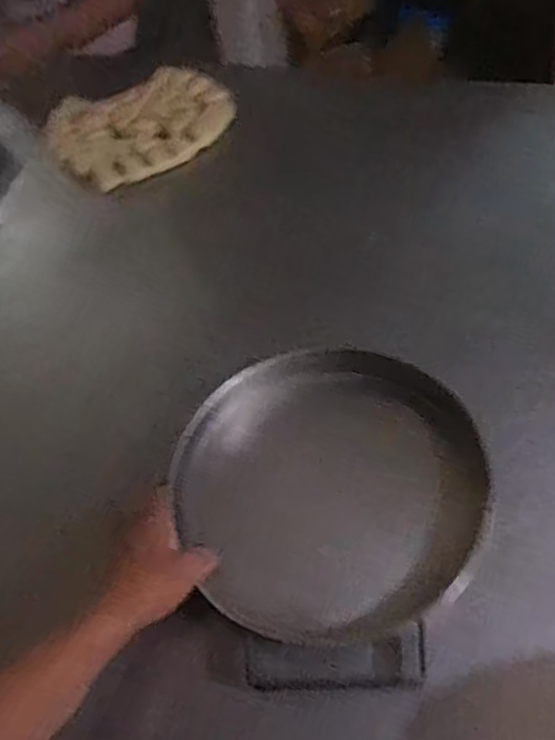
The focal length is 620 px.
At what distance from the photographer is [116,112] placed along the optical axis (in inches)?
43.73

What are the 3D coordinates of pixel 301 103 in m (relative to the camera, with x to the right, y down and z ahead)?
(0.054, -0.584, 1.392)

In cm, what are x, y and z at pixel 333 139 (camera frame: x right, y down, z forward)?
(12.4, -50.0, 136.7)

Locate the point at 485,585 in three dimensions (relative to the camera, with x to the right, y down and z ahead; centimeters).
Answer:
(20.0, 20.8, 57.0)

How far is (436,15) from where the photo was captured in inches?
80.22

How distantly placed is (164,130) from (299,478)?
67.0cm

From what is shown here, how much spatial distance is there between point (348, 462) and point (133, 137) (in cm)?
69.4

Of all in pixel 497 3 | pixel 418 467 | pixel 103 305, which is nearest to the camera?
pixel 418 467

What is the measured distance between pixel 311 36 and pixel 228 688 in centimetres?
204.2

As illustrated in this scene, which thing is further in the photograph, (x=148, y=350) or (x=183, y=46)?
(x=183, y=46)

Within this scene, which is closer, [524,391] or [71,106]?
[524,391]

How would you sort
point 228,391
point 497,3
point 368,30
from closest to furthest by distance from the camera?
point 228,391
point 497,3
point 368,30

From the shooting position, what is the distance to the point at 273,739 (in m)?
0.527

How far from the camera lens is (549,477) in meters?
0.609

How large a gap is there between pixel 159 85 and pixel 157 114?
68 millimetres

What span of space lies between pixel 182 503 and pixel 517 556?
0.339m

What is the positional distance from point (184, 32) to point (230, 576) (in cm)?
168.4

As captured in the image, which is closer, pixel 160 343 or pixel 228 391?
pixel 228 391

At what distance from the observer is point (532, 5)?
5.632 feet

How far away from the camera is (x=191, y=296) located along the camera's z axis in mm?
1104

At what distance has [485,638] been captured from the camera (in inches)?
21.78

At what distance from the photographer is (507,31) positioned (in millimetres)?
1803

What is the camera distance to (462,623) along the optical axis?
1.838ft
